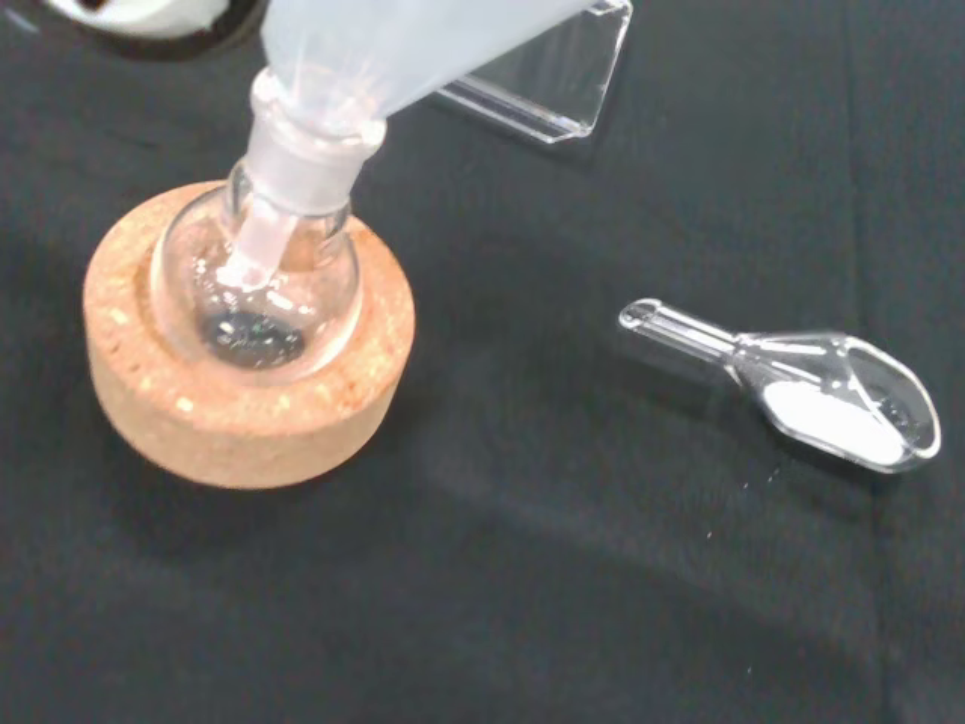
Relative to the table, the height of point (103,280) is 3 centimeters.
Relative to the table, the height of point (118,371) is 3 centimeters.
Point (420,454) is 0 centimeters above the table.
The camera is 22 centimeters above the table.
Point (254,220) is 6 centimeters above the table.
